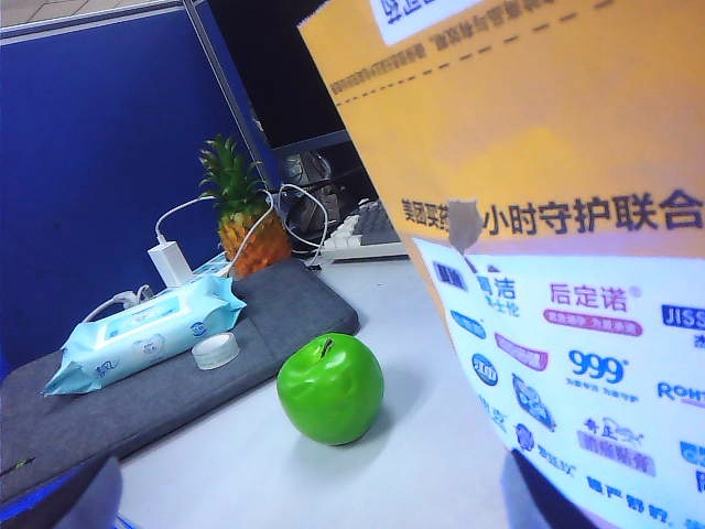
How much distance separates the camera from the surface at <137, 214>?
roughly 81.2 cm
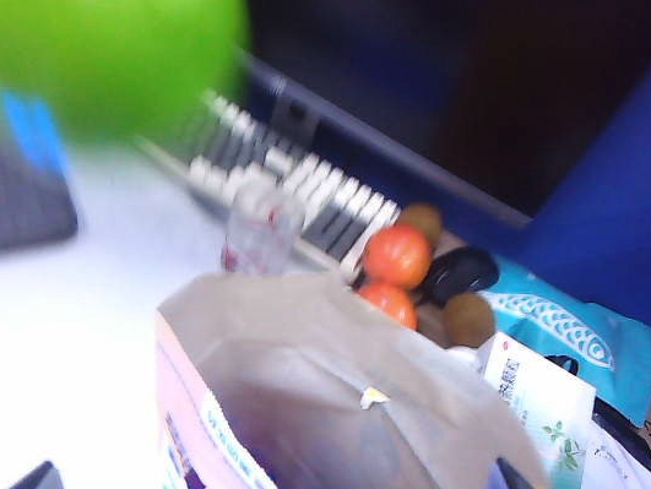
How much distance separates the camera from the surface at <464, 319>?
roughly 61.3 cm
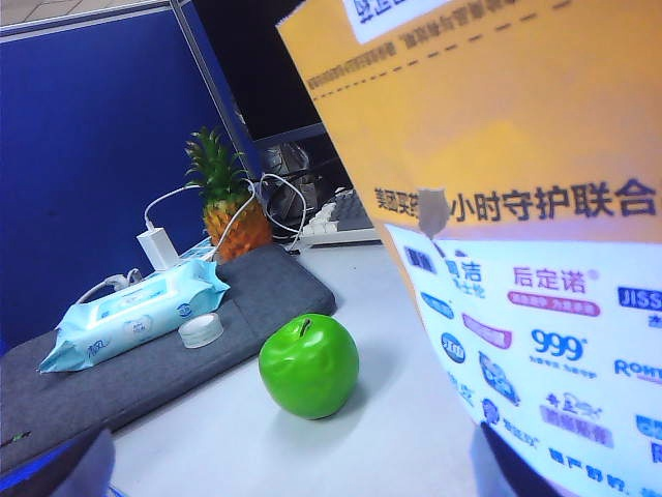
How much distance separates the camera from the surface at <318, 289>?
roughly 56.7 cm
